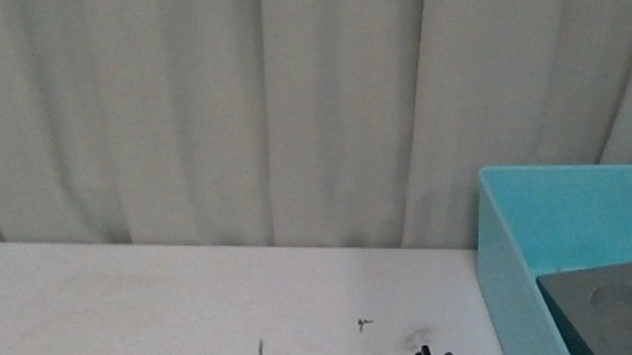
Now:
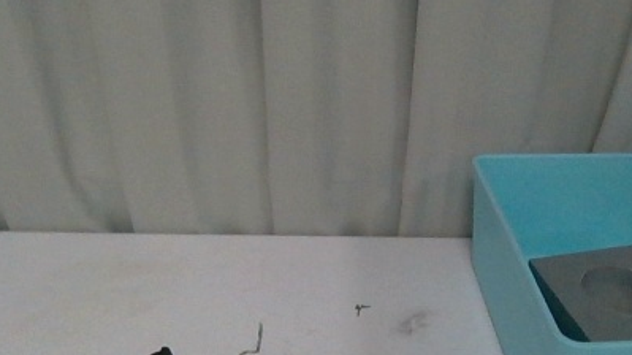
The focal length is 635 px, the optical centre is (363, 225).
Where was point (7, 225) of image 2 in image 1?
[2, 237]
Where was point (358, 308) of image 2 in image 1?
[361, 323]
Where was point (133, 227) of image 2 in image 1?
[131, 238]
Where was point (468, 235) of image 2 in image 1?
[473, 247]
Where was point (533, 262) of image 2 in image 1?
[540, 279]
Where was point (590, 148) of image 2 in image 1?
[597, 158]
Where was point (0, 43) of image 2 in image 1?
out of view
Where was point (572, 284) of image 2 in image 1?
[582, 302]
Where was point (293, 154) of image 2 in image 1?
[295, 165]
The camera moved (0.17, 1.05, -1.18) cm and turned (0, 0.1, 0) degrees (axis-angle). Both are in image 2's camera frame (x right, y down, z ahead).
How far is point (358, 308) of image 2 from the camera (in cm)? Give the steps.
Match in image 1: (361, 323)
Lens distortion: small
Without the rotation = (361, 323) rotated by (0, -0.1, 0) degrees = (360, 323)
Parallax in y = 323 - 308 = 15 px
Pixels from centre = 323 - 225 = 98 px
Depth = (focal length * move down - pixels from centre * move ahead) / parallax = (635 * 1.05 - 98 * (-1.18)) / 15 = (666.75 - (-115.64)) / 15 = 782.39 / 15 = 52.2 cm
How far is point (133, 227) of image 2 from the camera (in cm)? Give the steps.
Match in image 1: (131, 238)
Lens distortion: small
Without the rotation = (131, 238) rotated by (0, -0.1, 0) degrees = (130, 238)
Parallax in y = 238 - 227 = 11 px
Pixels from centre = 238 - 225 = 13 px
Depth = (focal length * move down - pixels from centre * move ahead) / parallax = (635 * 1.05 - 13 * (-1.18)) / 11 = (666.75 - (-15.34)) / 11 = 682.09 / 11 = 62.0 cm
